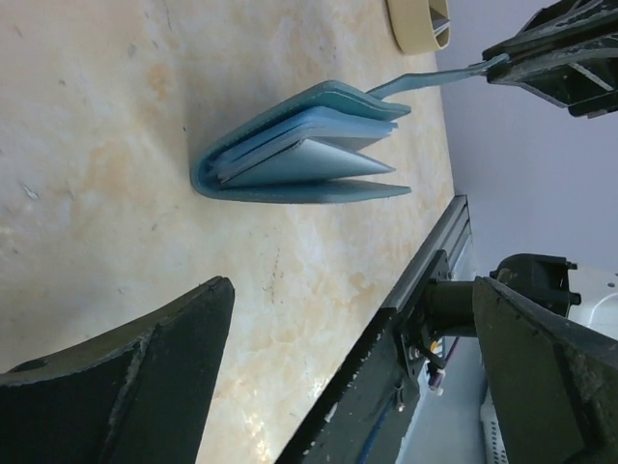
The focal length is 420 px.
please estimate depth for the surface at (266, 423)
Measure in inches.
9.3
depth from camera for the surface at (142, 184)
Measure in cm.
17.7
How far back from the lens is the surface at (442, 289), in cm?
45.4
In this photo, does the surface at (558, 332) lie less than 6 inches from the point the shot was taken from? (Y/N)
Y.
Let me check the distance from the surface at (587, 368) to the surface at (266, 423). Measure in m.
0.198
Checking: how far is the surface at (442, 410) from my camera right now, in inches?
20.3
